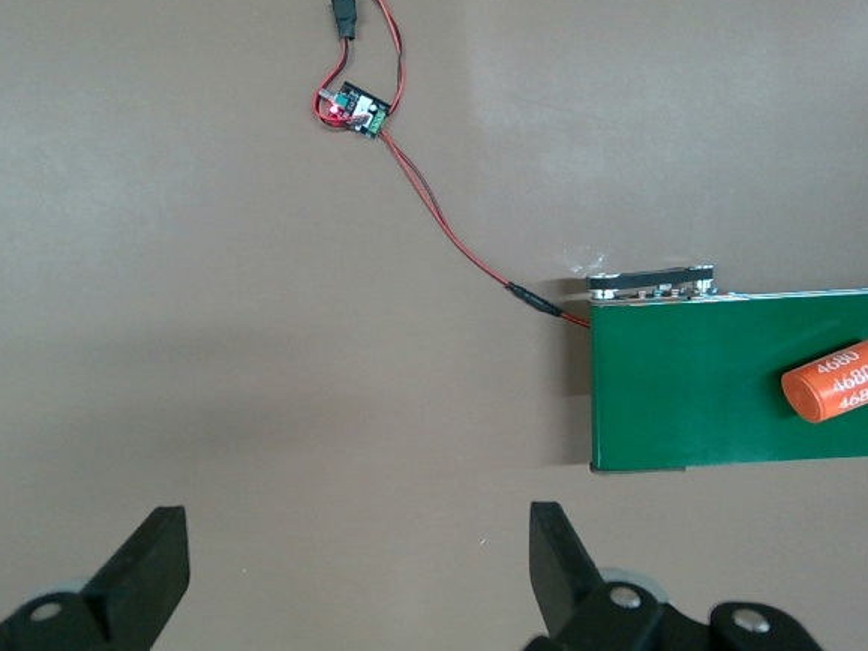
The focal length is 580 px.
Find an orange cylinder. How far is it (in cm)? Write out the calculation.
Position in the image: (829, 387)
Edge pixels: (825, 357), (846, 412)
Span in the image = √((846 - 825)² + (412 - 357)²) = 59 px
Physical span ≈ 4.6 cm
Distance = focal length · physical span / span in the image = 580 · 4.6 / 59 = 45.2 cm
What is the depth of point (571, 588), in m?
0.114
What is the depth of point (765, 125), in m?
0.541
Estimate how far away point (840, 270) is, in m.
0.558
